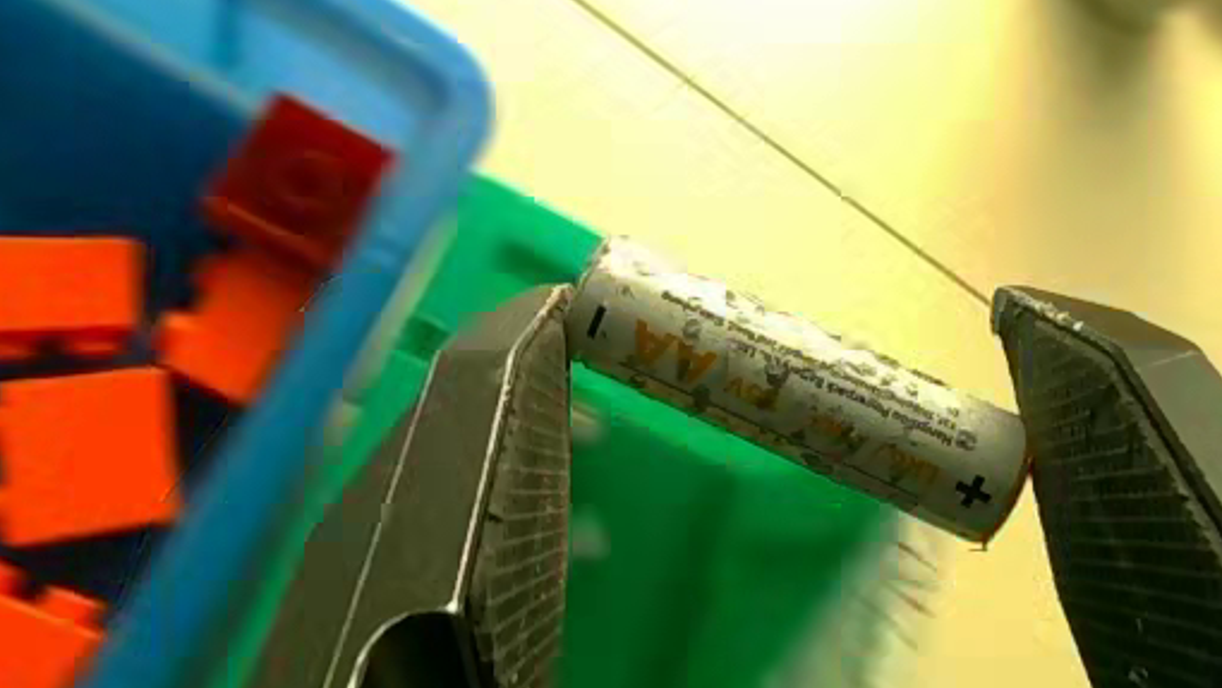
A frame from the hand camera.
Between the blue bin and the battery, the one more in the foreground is the battery.
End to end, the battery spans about 5 centimetres.
